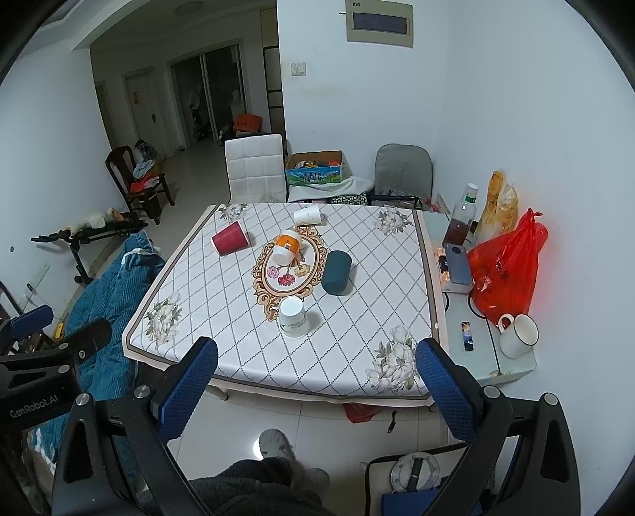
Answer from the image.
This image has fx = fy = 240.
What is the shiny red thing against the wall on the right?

It is a red plastic bag.

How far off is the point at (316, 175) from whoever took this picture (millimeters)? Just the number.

1393

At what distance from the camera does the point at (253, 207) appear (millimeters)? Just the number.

969

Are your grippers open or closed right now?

Both of the grippers in view are open.

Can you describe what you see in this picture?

I see a room with a table covered in a white patterned cloth holding several cups, with chairs around it, a side surface with a bottle and a red plastic bag, and gripper jaws with blue pads in the foreground.

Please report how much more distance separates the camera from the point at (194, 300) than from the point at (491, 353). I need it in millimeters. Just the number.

156

